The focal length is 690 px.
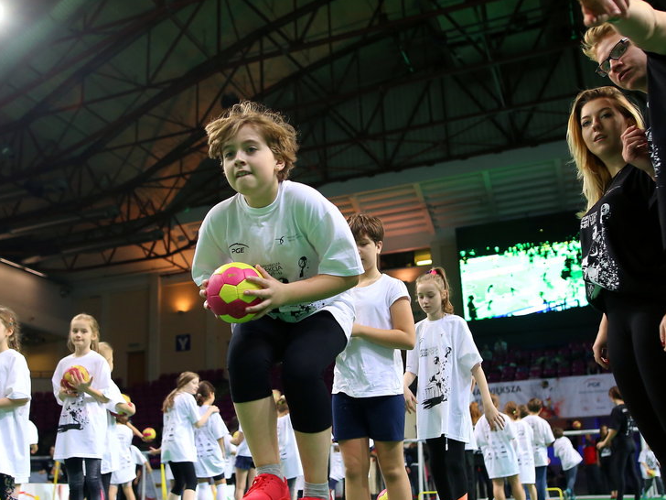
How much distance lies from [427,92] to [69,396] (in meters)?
16.6

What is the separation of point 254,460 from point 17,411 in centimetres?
305

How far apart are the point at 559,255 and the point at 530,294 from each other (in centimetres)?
136

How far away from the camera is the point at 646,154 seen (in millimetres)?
2496

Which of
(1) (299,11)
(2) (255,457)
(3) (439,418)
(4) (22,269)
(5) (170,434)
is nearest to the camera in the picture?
(2) (255,457)

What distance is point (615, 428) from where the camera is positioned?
404 inches

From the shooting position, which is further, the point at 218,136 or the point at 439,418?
the point at 439,418

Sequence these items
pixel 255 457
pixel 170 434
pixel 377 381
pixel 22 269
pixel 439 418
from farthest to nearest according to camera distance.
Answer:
pixel 22 269 → pixel 170 434 → pixel 439 418 → pixel 377 381 → pixel 255 457

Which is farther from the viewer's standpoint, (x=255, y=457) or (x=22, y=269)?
(x=22, y=269)

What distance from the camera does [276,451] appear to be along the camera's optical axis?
234cm

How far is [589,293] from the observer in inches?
107

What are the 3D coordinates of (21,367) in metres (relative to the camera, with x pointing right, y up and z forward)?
(-2.19, -0.83, 4.69)

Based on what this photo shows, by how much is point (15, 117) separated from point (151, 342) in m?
10.8

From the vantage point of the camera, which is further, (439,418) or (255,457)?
(439,418)

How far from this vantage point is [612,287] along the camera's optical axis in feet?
8.33

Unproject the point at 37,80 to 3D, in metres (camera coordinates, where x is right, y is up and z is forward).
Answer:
(-6.41, 3.69, 14.69)

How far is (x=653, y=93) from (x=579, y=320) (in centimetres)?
1932

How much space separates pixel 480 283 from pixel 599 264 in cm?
1891

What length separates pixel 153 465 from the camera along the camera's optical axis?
53.6 ft

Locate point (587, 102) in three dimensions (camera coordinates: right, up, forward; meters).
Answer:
(1.00, 0.58, 2.83)

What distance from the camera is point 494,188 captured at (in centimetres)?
2093

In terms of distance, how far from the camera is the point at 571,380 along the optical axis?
699 inches

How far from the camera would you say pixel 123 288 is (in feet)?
88.0
